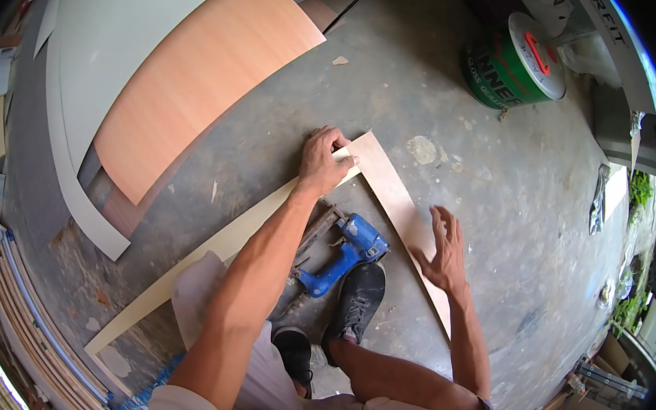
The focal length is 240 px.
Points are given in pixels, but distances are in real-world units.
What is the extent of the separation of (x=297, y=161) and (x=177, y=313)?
362 mm

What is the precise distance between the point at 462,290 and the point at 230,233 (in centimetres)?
47.3

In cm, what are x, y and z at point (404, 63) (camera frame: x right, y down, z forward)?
(16.7, -31.1, 44.5)

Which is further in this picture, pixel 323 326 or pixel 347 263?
pixel 323 326

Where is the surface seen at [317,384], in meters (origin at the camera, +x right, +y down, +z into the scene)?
(-0.024, 0.540, 0.584)

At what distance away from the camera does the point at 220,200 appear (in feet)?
1.590

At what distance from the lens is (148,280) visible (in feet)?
1.666

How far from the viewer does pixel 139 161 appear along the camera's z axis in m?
0.385

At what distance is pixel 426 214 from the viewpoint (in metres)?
0.503

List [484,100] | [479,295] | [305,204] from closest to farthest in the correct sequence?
[305,204] → [484,100] → [479,295]

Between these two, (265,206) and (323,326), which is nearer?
(265,206)

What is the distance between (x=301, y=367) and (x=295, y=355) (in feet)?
0.119

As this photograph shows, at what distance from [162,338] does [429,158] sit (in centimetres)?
91.2

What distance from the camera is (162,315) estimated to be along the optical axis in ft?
1.719

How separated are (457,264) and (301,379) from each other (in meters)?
0.432

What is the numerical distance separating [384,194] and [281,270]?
26.0cm

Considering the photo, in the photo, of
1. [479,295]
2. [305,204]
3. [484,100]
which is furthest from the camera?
[479,295]

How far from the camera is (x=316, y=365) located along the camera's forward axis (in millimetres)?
573

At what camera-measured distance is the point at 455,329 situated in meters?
0.361

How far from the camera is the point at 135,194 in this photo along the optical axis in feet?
1.328

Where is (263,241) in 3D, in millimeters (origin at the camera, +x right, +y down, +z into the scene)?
(-84, 48, 309)

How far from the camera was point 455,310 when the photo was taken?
14.73 inches
